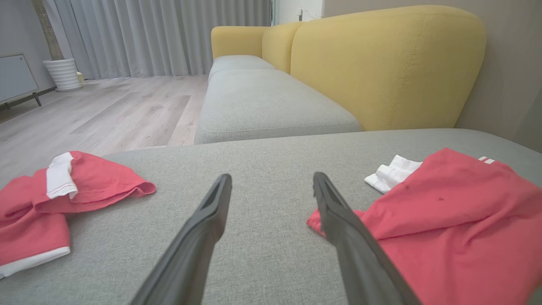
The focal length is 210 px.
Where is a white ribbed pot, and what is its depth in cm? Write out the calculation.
Location: (61, 68)
Edge pixels: (52, 77), (76, 71)
Apparent size = sqrt((76 - 52)^2 + (77 - 71)^2) = 25 px
Real size ≈ 28.4 cm
Distance from the camera = focal length * real size / apparent size = 210 * 28.4 / 25 = 238.6 cm
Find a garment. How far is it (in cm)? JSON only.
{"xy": [454, 223], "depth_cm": 21.0}
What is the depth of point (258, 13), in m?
3.25
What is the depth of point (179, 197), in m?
0.29
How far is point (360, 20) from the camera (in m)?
0.78
